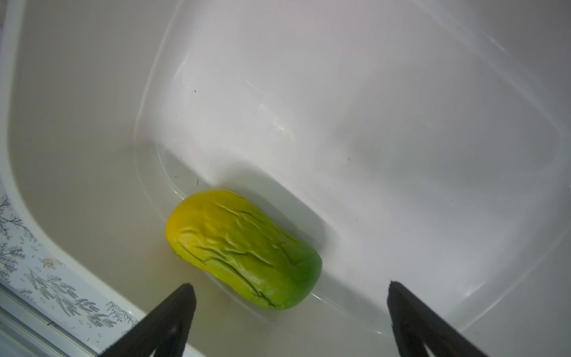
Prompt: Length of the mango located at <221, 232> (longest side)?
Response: 115mm.

